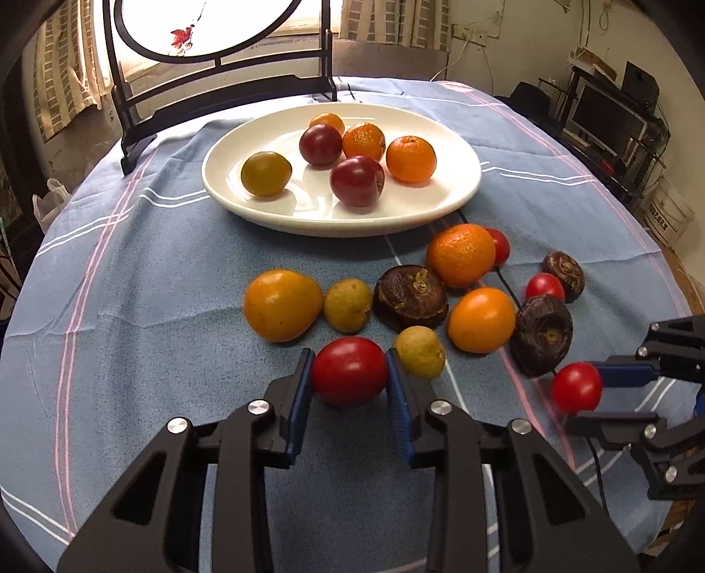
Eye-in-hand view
- Are the camera and the surface at (258, 476) less than 2cm apart?
A) No
B) Yes
- A
- How much distance separates the camera from the surface at (376, 133)?
A) 21.2cm
B) 13.6cm
C) 33.1cm
- A
- Estimate the distance between the camera and the surface at (199, 295).
A) 55.3cm
B) 104.3cm
C) 15.5cm
D) 29.3cm
- C
